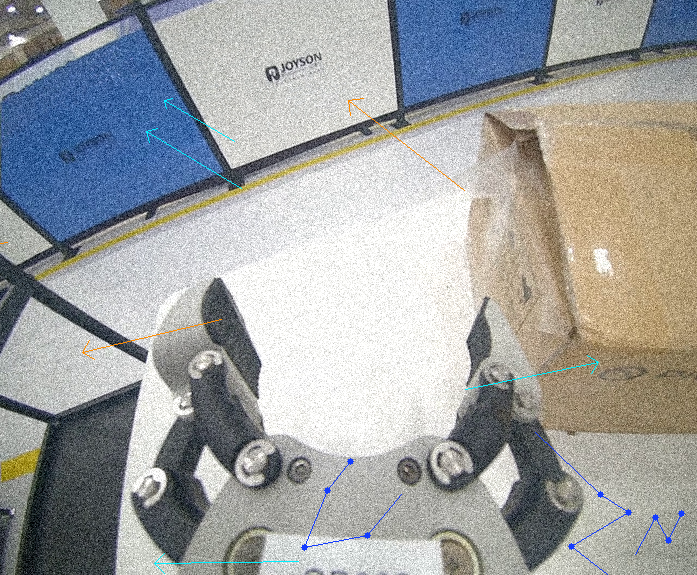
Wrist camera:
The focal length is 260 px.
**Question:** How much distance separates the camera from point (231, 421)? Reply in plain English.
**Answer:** That's 6.5 centimetres.

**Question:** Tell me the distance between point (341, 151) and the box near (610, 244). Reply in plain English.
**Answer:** Estimated: 232.1 centimetres.

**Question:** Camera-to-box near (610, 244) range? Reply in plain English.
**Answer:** About 12.2 centimetres.

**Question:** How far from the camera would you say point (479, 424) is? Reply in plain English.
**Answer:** 7.0 centimetres.

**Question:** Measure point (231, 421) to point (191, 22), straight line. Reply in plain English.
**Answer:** 225.4 centimetres or so.

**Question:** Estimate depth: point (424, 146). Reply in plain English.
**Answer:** It's about 195.3 centimetres away.

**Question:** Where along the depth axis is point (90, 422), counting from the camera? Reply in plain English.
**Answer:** Depth: 57.7 centimetres.

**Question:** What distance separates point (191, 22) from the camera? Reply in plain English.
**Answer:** Close to 137.4 centimetres.

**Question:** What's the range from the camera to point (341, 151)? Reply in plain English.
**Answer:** Point (341, 151) sits about 214.4 centimetres away.

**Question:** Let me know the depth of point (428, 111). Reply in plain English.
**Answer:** Somewhere near 230.0 centimetres.

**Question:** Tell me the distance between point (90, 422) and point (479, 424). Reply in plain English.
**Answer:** Just about 88.7 centimetres.

